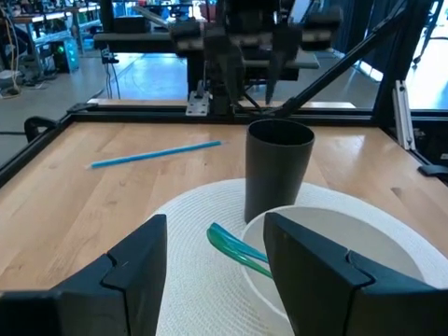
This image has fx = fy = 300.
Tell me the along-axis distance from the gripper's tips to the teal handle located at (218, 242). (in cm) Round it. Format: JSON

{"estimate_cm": 12}

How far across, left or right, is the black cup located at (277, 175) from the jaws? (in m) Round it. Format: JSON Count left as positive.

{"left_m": -0.09}

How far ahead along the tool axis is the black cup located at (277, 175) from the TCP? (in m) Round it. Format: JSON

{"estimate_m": 0.22}

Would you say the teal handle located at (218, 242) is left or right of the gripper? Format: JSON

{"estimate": "right"}

